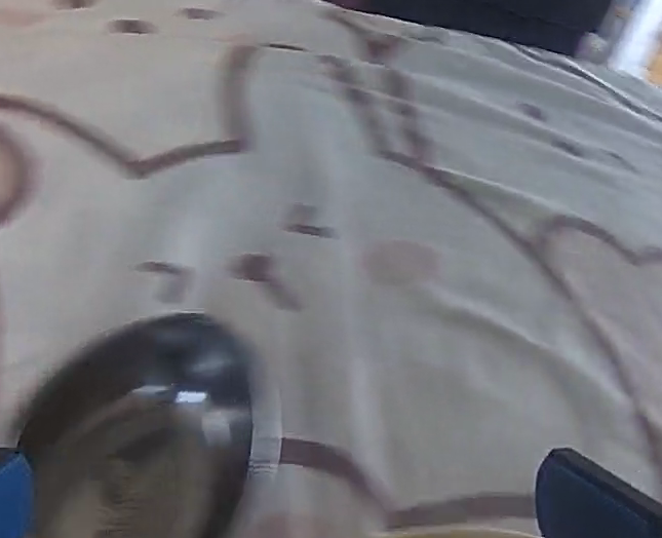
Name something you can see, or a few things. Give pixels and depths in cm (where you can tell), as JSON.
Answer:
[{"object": "bear-print tabletop", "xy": [389, 185], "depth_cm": 44.8}, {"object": "round steel bowl", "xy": [142, 456]}]

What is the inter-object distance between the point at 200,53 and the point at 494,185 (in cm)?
20.9

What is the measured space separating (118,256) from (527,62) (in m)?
0.408

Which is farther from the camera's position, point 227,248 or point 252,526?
point 227,248

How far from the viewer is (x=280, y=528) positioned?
28.4 centimetres

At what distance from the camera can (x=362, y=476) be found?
31.1 centimetres

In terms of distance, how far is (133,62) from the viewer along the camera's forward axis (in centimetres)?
46.5

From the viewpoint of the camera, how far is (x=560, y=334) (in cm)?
40.3

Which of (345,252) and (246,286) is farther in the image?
(345,252)

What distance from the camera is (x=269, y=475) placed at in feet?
0.982

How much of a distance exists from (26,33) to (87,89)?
0.247ft

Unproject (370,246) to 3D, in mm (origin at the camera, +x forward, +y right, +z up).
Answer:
(407, 21, 12)

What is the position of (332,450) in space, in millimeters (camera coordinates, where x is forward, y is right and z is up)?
(315, 1, -76)

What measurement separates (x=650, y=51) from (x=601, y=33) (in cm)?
155.4

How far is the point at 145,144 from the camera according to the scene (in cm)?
41.4

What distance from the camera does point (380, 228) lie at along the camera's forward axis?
420 mm

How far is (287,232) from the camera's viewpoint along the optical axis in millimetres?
397

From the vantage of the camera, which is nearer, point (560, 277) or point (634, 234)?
point (560, 277)
